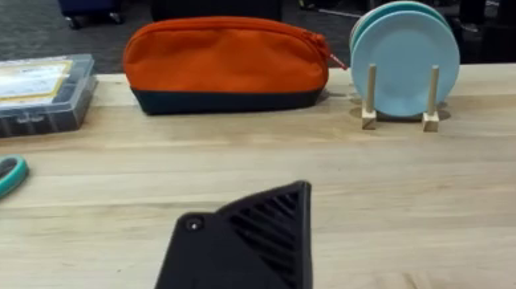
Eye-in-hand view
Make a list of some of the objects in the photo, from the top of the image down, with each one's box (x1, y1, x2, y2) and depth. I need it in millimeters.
1. light blue plate: [349, 0, 450, 53]; 520 mm
2. light blue plate: [352, 11, 460, 117]; 511 mm
3. orange pouch: [123, 17, 329, 114]; 551 mm

